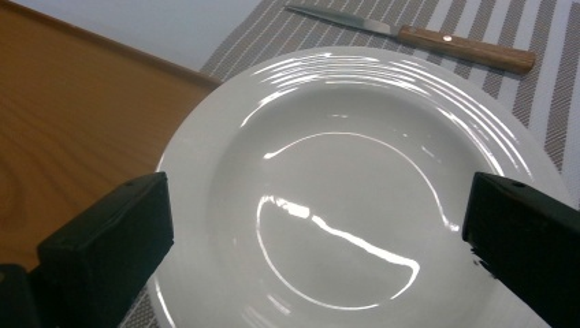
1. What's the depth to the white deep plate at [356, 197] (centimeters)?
The range from the camera to the white deep plate at [356, 197] is 17.9 cm.
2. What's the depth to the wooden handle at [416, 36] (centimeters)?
The range from the camera to the wooden handle at [416, 36] is 23.7 cm.
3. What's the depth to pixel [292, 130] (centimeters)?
The range from the camera to pixel [292, 130] is 19.5 cm.
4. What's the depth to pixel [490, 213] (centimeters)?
The range from the camera to pixel [490, 213] is 8.0 cm.
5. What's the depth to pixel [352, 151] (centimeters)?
The range from the camera to pixel [352, 151] is 19.2 cm.
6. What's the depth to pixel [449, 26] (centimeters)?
The range from the camera to pixel [449, 26] is 25.4 cm.
